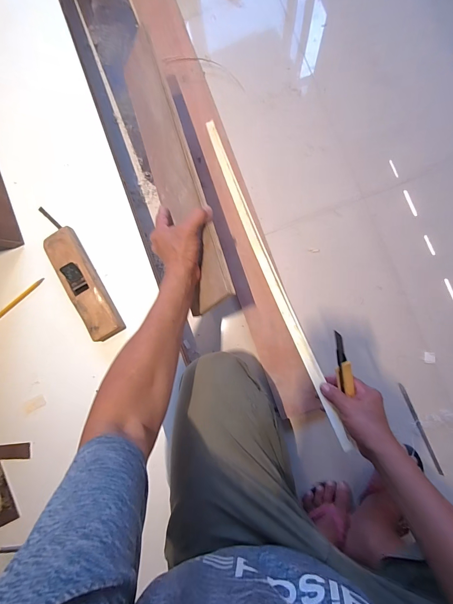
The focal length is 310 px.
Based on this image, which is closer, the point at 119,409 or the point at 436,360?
the point at 119,409

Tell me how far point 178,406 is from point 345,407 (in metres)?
0.274

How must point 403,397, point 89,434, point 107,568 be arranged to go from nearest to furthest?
point 107,568 → point 89,434 → point 403,397

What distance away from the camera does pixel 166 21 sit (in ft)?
2.586

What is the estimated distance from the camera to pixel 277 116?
0.747 meters

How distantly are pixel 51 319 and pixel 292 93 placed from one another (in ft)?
2.485

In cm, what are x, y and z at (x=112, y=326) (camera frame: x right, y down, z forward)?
(-21.6, 4.7, 58.1)

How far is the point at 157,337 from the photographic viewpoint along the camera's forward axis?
1.356ft

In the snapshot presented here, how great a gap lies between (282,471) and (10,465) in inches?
20.25

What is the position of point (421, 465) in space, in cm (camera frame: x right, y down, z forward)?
(40.1, 33.5, 62.9)

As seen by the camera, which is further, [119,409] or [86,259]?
[86,259]

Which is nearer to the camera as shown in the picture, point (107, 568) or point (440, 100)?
point (107, 568)

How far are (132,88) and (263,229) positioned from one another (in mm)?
414

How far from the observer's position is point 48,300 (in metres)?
0.622

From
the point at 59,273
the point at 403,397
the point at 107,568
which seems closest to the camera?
the point at 107,568

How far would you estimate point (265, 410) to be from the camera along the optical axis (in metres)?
0.499

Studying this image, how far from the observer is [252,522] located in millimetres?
416

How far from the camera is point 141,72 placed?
0.611 metres

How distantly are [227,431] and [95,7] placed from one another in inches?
44.07

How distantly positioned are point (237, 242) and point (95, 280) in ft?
1.031

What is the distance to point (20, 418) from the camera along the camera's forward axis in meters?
0.604

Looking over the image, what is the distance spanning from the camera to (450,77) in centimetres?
72.2

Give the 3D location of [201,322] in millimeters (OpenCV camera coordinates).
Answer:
(-59, 48, 718)
